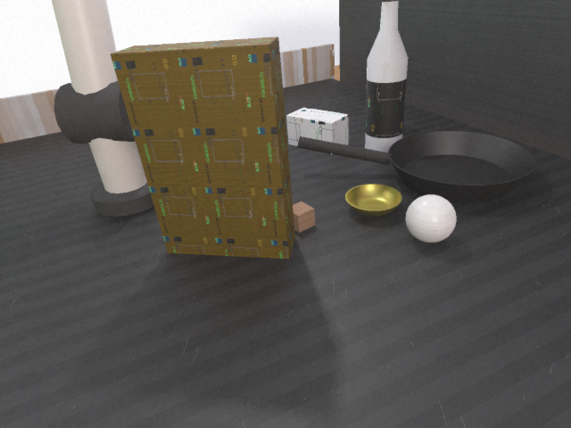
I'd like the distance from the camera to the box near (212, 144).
Approximately 48.9 cm
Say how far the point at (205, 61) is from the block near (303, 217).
Approximately 26.7 cm
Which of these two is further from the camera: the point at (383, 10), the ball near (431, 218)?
The point at (383, 10)
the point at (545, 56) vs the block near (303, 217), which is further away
The point at (545, 56)
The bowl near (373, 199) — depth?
Approximately 67.6 cm
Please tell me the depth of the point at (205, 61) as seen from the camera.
Approximately 43.7 cm
